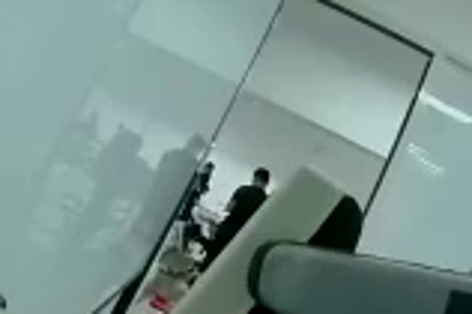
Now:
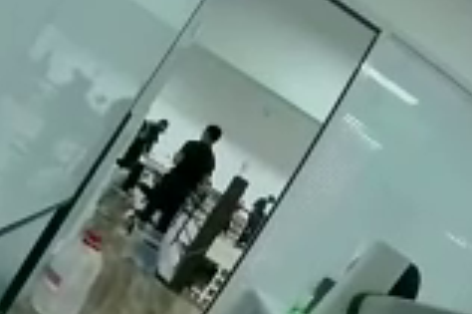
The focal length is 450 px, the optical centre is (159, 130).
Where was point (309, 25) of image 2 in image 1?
[359, 57]
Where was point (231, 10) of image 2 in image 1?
[278, 51]
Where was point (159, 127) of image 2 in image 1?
[206, 173]
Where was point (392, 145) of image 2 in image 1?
[457, 168]
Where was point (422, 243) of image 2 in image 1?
out of view
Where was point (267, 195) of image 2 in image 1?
hidden
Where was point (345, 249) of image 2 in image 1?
hidden
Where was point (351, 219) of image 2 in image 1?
[427, 254]
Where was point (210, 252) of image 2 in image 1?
hidden
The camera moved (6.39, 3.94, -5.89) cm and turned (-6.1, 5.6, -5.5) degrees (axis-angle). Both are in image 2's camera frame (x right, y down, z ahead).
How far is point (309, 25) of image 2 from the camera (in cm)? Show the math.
Match in image 1: (359, 57)
Lens distortion: too large to triangulate
Estimated depth ≈ 262.2 cm
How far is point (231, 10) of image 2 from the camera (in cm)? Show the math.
Match in image 1: (278, 51)
Lens distortion: small
Without the rotation = (278, 51) rotated by (6.1, -5.6, 5.5) degrees = (243, 13)
Shift in x = 243 − 231 = 12 px
Pixels from centre = 243 − 159 = 84 px
Depth = (focal length × move right − pixels from centre × move ahead) ÷ shift = (450 × 6.39 − 84 × (-5.89)) ÷ 12 = (2875.5 − (-494.76)) ÷ 12 = 3370.26 ÷ 12 = 280.9 cm
